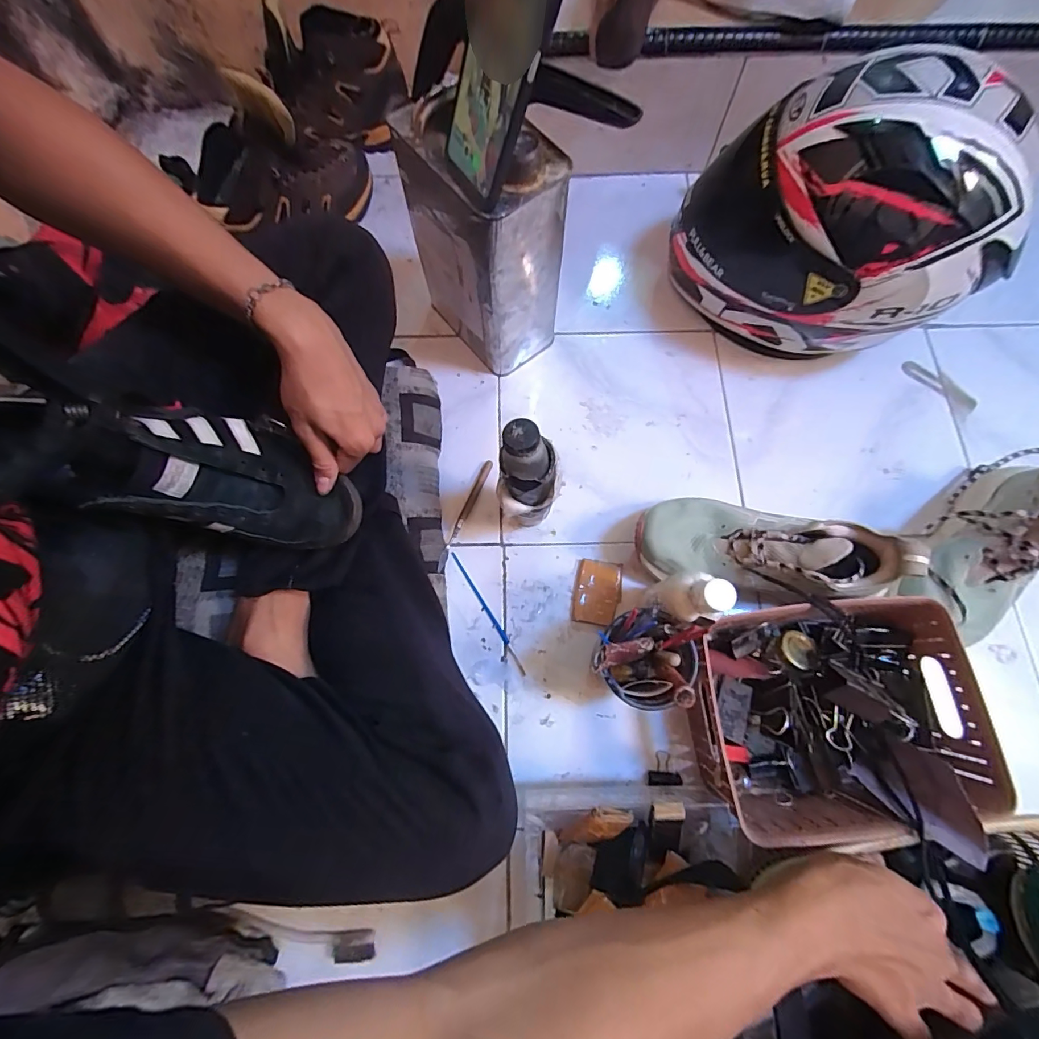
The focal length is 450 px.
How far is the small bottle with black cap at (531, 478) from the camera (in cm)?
46.5
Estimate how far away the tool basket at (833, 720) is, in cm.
44.5
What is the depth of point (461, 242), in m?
0.47
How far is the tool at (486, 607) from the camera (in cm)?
52.5
